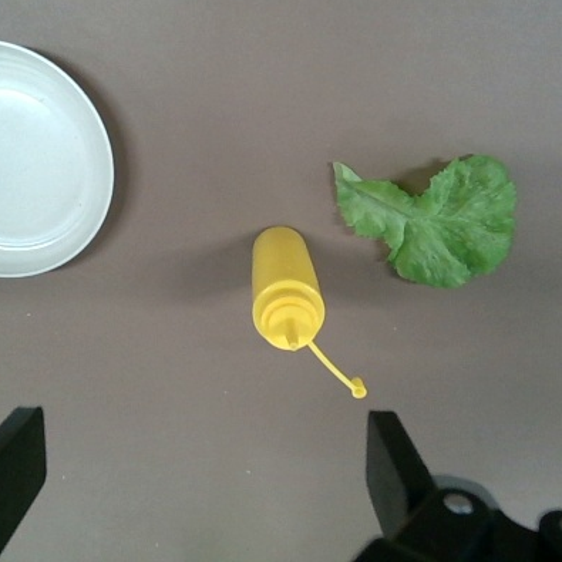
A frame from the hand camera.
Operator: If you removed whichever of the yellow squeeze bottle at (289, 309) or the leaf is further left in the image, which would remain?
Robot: the leaf
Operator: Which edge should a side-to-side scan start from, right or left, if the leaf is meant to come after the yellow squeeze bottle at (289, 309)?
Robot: left
